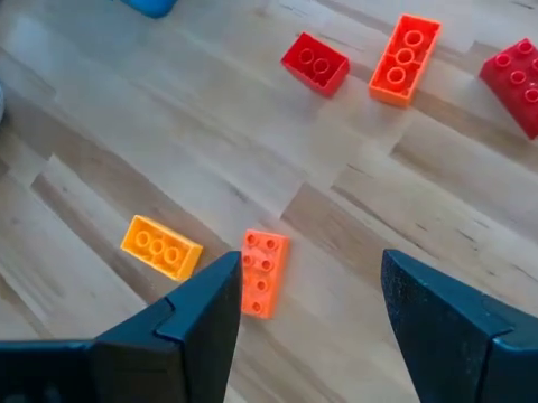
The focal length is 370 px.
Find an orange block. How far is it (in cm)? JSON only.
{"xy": [154, 242], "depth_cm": 30.5}
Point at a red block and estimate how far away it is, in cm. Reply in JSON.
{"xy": [537, 95], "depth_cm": 24.5}
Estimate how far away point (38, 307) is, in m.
0.35
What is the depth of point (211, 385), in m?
0.08
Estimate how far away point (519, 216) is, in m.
0.26
